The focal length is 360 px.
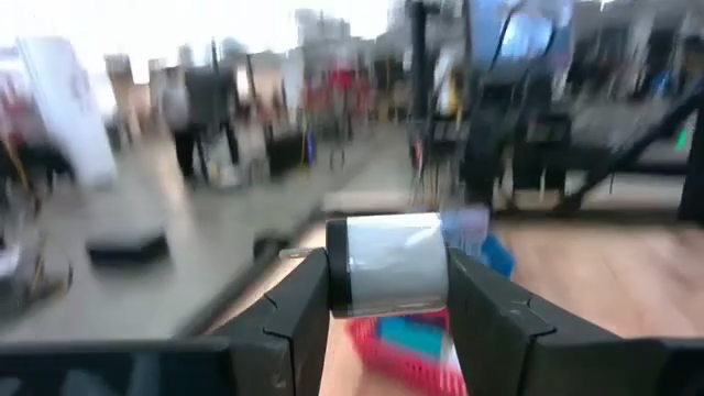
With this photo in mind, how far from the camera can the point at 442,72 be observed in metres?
1.14

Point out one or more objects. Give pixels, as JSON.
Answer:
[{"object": "grey band", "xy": [387, 265]}]

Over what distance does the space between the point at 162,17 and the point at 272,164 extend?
83.86 inches

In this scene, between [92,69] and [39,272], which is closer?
[39,272]

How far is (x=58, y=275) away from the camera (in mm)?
2656

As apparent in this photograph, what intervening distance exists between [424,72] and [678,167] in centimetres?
70.6

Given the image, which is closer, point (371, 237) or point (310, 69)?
point (371, 237)

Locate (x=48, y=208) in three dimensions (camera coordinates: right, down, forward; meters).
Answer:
(-3.296, 0.079, 3.788)

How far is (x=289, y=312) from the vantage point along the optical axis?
0.215 ft

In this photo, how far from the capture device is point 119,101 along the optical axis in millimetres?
4287

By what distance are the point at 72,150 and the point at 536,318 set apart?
506.2cm

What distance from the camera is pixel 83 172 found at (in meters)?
4.06

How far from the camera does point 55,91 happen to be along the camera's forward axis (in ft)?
12.33

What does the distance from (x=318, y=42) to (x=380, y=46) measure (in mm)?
840

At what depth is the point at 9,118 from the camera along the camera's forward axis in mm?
3479

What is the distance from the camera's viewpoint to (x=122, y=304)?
2.17 m

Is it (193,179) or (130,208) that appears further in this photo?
(193,179)

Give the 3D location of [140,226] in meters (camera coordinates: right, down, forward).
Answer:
(-2.160, 0.250, 3.552)
